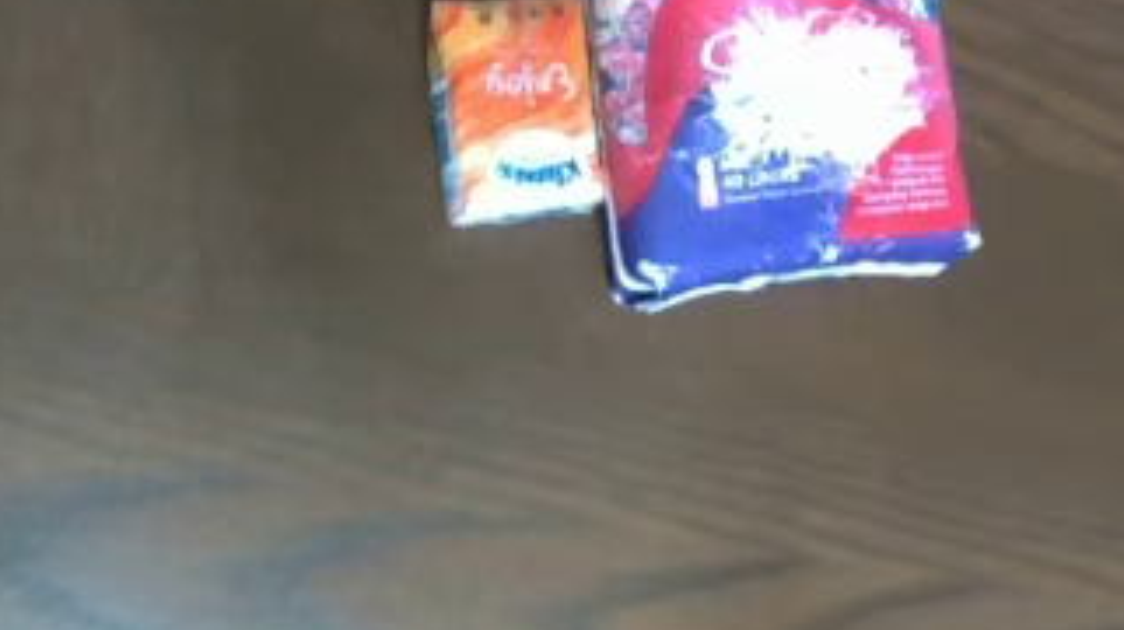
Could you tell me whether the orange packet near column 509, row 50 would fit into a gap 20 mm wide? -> no
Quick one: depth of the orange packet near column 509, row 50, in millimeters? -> Close to 389 mm.
